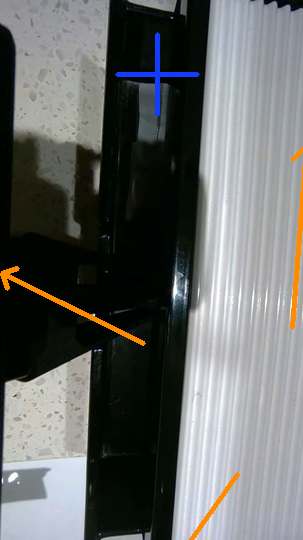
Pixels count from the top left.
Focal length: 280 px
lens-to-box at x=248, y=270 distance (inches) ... 4
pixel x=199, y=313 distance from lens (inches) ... 4
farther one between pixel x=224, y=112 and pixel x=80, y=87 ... pixel x=80, y=87
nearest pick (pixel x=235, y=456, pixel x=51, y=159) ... pixel x=235, y=456
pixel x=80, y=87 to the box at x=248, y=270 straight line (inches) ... 5
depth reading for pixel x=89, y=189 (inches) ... 6
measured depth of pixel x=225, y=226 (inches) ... 4
